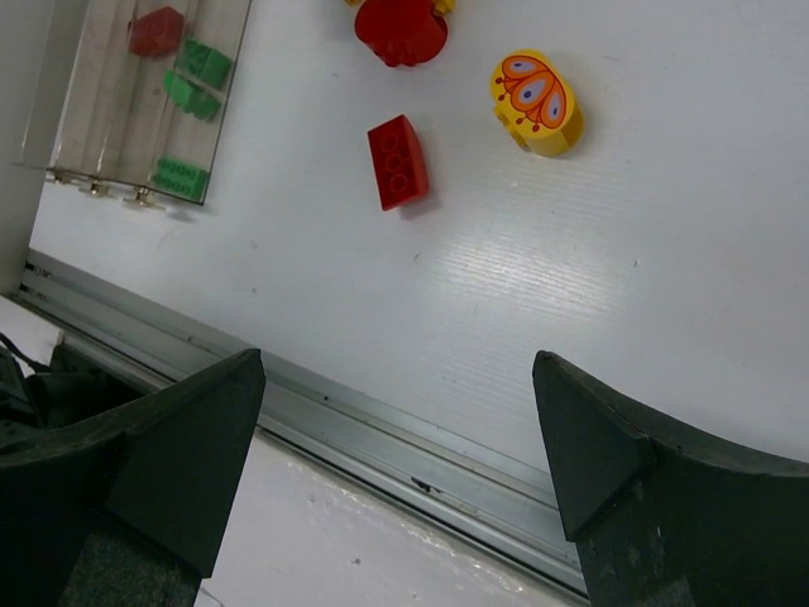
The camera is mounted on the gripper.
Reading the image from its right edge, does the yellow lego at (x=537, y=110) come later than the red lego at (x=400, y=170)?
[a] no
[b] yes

[a]

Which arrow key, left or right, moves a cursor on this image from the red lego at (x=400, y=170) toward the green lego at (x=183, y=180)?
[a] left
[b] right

[a]

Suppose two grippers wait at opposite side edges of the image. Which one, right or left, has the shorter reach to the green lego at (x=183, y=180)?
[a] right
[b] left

[b]

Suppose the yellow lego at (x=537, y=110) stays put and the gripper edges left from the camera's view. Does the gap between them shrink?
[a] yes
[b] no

[b]

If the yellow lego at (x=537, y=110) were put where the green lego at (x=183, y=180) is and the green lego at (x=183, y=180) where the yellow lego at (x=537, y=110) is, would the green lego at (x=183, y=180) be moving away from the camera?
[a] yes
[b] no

[b]

